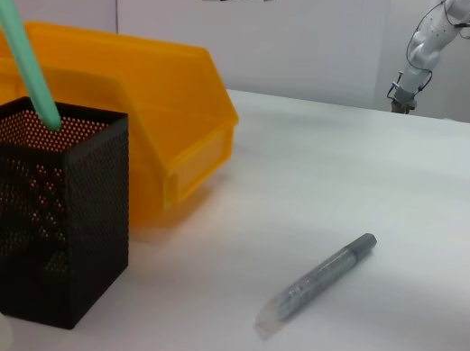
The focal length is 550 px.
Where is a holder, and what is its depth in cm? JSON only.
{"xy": [55, 218], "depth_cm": 28.7}
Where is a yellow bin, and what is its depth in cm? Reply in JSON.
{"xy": [152, 110], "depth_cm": 50.9}
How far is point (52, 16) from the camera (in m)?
0.829
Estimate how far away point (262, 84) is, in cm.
84.5
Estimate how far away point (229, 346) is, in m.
0.312
